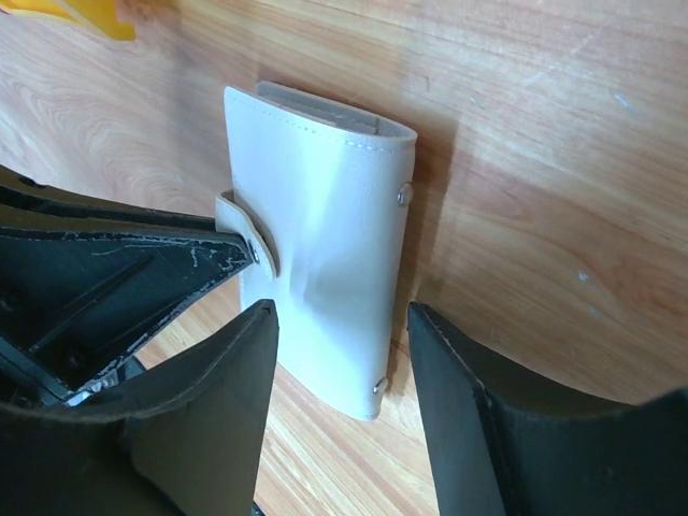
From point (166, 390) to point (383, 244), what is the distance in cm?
7.5

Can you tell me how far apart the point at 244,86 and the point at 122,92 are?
0.11 metres

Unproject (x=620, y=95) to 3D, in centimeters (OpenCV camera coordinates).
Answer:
(5.7, -3.3, 9.3)

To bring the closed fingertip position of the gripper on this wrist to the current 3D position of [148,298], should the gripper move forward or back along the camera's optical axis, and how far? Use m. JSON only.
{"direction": "forward", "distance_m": 0.022}

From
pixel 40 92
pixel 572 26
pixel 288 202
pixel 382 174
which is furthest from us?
pixel 40 92

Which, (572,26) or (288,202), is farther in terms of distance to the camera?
(288,202)

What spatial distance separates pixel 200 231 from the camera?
0.565 ft

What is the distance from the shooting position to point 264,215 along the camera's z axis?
163mm

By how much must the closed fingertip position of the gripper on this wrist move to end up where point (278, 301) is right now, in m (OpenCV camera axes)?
(-0.020, -0.001, 0.021)

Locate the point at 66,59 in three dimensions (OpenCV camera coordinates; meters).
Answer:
(-0.176, -0.125, 0.290)

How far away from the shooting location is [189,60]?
0.20 metres

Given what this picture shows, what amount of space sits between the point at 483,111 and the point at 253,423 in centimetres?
9.6

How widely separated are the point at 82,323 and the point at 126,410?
0.12 meters

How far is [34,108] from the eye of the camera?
1.200 feet

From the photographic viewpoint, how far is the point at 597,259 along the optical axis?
0.349 feet

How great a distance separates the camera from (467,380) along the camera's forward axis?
0.09 metres

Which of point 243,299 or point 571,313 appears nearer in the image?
point 571,313

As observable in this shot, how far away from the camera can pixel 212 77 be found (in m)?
0.19

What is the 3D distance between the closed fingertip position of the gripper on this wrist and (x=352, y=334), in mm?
10

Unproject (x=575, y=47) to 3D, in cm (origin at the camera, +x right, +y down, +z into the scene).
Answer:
(4.9, -4.4, 9.5)

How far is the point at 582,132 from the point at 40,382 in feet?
0.59

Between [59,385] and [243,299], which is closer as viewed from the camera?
[59,385]

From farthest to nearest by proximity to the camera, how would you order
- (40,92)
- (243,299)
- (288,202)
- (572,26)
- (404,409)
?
(40,92) > (243,299) > (404,409) > (288,202) > (572,26)

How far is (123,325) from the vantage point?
0.17 meters

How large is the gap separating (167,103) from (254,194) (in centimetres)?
9.3

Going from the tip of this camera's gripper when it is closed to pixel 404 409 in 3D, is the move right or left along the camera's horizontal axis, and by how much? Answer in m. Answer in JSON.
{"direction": "right", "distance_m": 0.026}

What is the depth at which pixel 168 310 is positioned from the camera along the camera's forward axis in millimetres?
175
